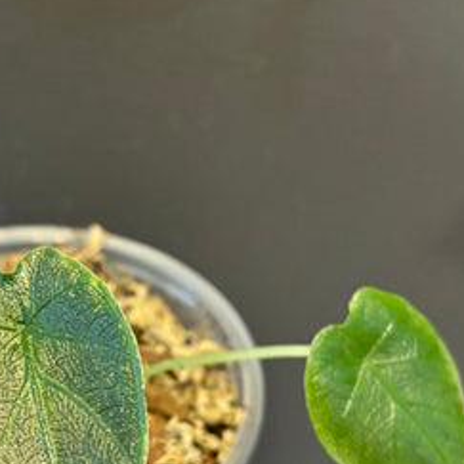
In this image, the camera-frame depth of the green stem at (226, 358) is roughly 24.5 centimetres.
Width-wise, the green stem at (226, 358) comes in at 0.2 centimetres.
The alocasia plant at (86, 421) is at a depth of 19.7 centimetres.
